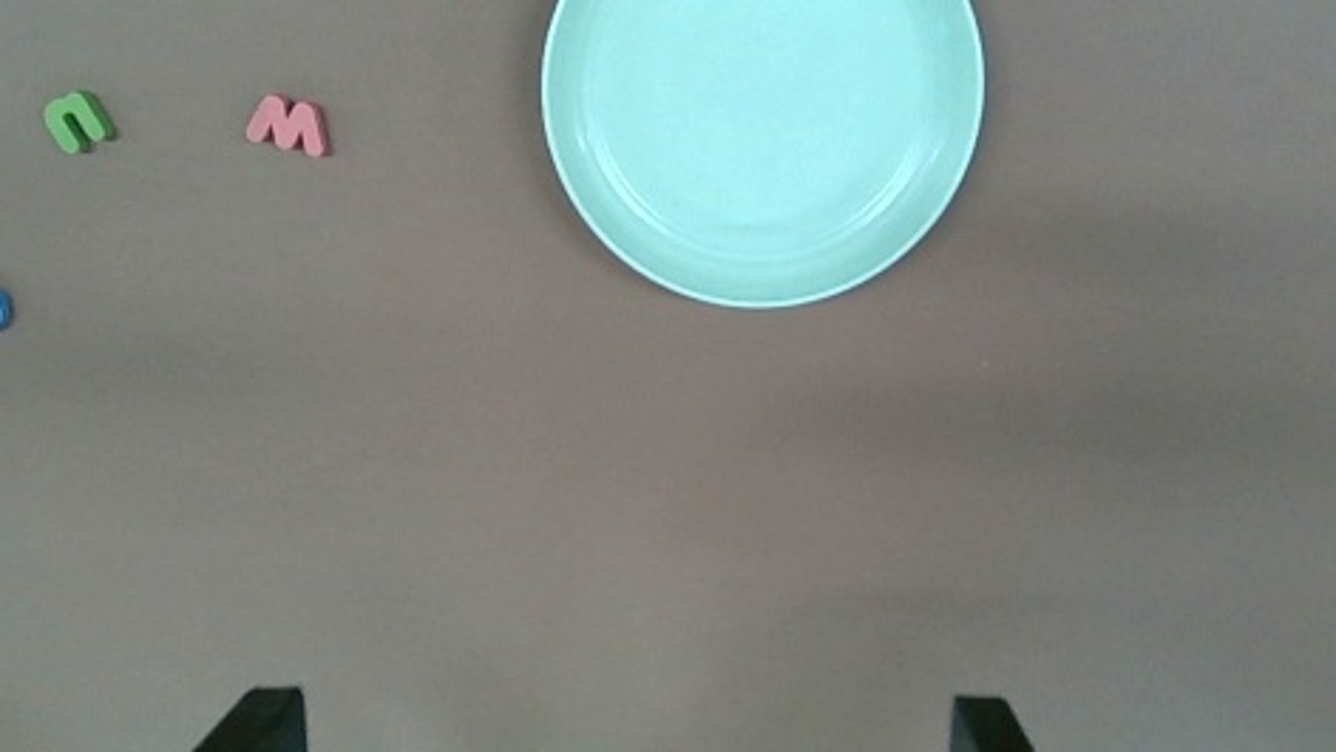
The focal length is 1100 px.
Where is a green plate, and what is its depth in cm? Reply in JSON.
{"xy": [764, 86], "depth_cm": 50.8}
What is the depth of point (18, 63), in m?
0.50
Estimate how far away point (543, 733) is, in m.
0.64
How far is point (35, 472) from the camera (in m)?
0.58
